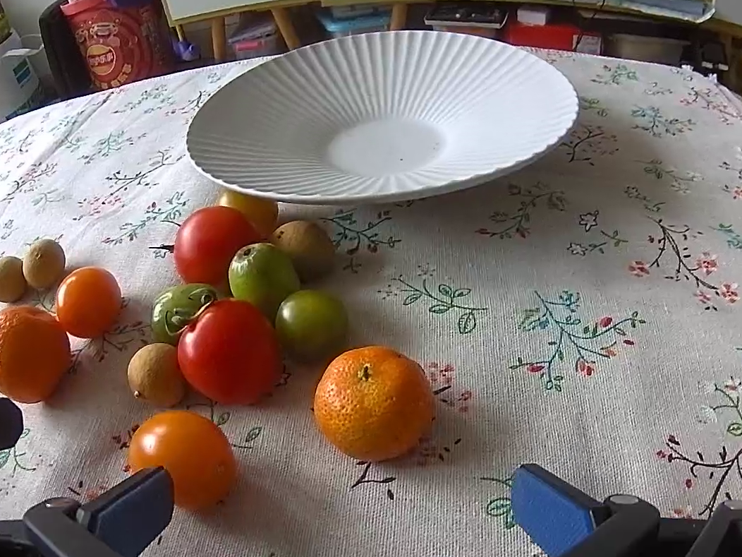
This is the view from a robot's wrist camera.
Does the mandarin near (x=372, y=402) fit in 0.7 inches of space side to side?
No
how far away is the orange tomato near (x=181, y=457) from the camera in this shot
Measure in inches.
About 6.0 inches
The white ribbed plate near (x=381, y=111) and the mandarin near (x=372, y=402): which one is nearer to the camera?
The mandarin
